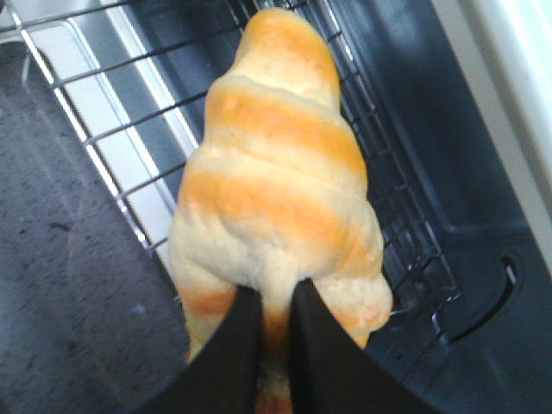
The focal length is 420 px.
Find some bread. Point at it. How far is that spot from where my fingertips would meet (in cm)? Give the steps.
Where the fingertips would meet: at (281, 312), depth ~ 11.7 cm
Bread: at (274, 213), depth ~ 10.8 cm
Ahead = object depth - fingertip depth = 10.8 - 11.7 = -0.9 cm
Right of the fingertips ~ -0.2 cm
Down from the fingertips ~ -2.8 cm
Total distance = sqrt(ahead**2 + right**2 + down**2) = sqrt((-0.9)**2 + (-0.2)**2 + (-2.8)**2) = 2.9 cm
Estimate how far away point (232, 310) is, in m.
0.096
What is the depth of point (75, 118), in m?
0.199
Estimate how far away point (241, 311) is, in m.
0.095
